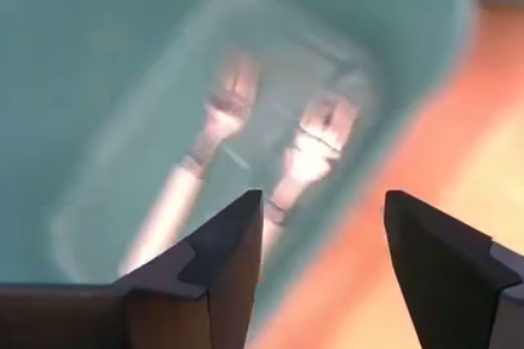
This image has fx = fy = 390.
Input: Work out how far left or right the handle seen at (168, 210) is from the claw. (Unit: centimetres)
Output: left by 9.0 centimetres
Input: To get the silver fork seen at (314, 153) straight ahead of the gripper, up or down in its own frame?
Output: down
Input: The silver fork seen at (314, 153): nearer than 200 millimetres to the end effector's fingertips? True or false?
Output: true
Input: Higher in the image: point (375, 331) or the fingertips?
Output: the fingertips
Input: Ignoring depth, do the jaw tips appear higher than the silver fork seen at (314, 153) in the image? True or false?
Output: false
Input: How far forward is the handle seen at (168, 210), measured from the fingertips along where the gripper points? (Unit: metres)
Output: 0.133 metres
